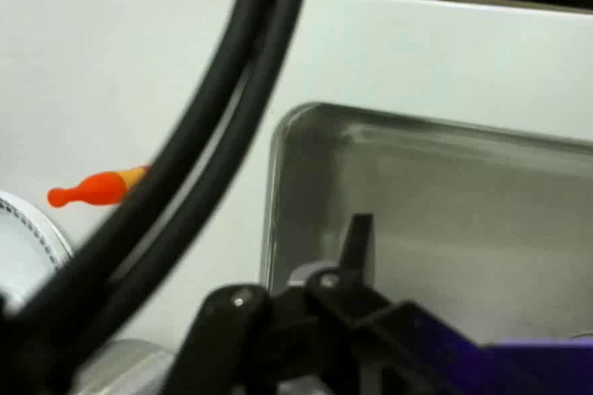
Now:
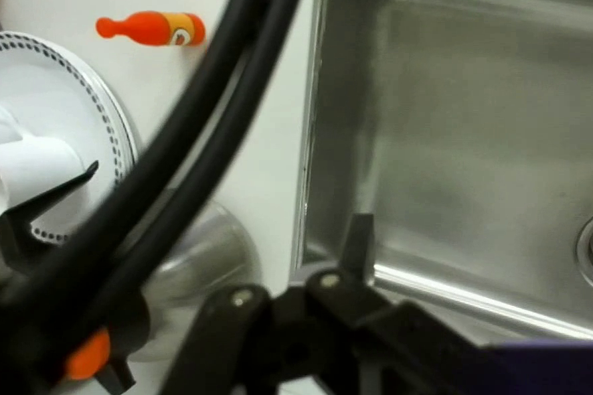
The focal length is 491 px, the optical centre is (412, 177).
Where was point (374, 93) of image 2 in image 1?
[336, 227]
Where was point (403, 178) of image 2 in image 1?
hidden
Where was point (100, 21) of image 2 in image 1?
[51, 192]
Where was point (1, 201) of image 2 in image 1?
out of view
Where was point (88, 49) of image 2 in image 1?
[43, 198]
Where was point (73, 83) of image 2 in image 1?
[25, 234]
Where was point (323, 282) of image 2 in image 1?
on the gripper
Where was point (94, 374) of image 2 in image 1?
out of view
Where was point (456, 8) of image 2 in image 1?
[413, 147]
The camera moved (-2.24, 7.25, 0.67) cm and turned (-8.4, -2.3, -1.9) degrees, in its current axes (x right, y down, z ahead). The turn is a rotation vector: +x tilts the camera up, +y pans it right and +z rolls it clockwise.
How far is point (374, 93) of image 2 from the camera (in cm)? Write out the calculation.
Same point in image 1: (336, 227)
Lens distortion: small
Corrected for the turn = (336, 227) rotated by (8.4, 2.3, 1.9) degrees = (356, 153)
Shift in y = 153 - 93 = 60 px
Pixels from centre = 153 - 177 = -24 px
Depth = (focal length · move down - pixels from centre · move ahead) / shift = (491 · 7.25 - (-24) · 0.67) / 60 = (3559.75 - (-16.08)) / 60 = 3575.83 / 60 = 59.6 cm
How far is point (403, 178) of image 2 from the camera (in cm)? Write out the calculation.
Same point in image 1: hidden, so can't triangulate
Depth by eye ≈ 64.0 cm
